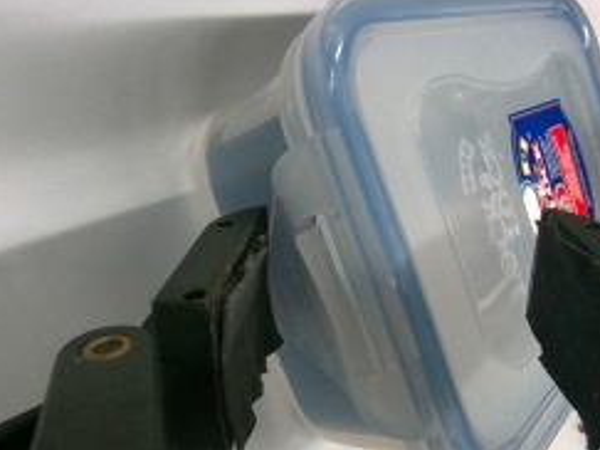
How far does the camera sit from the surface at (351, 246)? 2.9 in
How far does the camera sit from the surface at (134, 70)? 4.7 in
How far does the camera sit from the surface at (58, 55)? 4.4 in
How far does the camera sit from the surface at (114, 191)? 4.4 in
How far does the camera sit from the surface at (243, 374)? 3.1 in
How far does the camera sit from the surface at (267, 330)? 3.5 in
